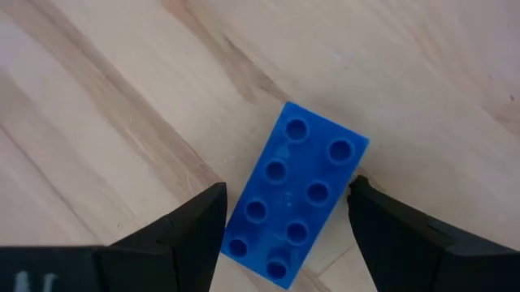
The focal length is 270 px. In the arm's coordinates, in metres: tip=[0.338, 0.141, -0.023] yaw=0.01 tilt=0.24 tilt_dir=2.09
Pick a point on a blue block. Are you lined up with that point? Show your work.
Blue block: at (311, 155)
Spot straight below the gripper: (287, 193)
Offset right in the picture ≈ 0.007 m
Offset up in the picture ≈ 0.020 m
Picture right, in the arm's axes = (cos(yaw), sin(yaw)) = (cos(0.01), sin(0.01)) = (1.000, 0.010)
Picture up, in the arm's axes = (-sin(yaw), cos(yaw)) = (-0.010, 1.000)
Move = offset right · picture right + offset up · picture up = 0.007 · (1.000, 0.010) + 0.020 · (-0.010, 1.000) = (0.007, 0.020) m
Target = tip + move = (0.338, 0.141) + (0.007, 0.020) = (0.345, 0.161) m
Distance to move = √(0.007² + 0.020²) = 0.021 m
Lined up (within 0.02 m)? 0.021 ≥ 0.02, so no
